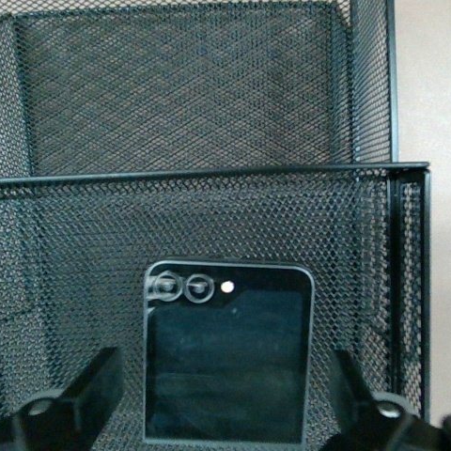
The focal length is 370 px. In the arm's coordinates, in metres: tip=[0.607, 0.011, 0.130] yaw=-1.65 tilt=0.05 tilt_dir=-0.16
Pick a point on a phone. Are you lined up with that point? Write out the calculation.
Phone: at (228, 323)
Going straight down, the gripper lands at: (229, 359)
Offset right in the image ≈ 0.001 m
Offset up in the image ≈ 0.018 m
Image right, in the arm's axes = (cos(yaw), sin(yaw)) = (cos(-1.65), sin(-1.65)) = (-0.079, -0.997)
Image up, in the arm's axes = (-sin(yaw), cos(yaw)) = (0.997, -0.079)
Move = offset right * image right + offset up * image up = 0.001 * (-0.079, -0.997) + 0.018 * (0.997, -0.079) = (0.018, -0.002) m
New position = tip + move = (0.607, 0.011) + (0.018, -0.002) = (0.625, 0.009) m
Distance to move = sqrt(0.018^2 + (-0.002)^2) = 0.018 m
Lined up (within 0.02 m)? 0.018 < 0.02, so yes
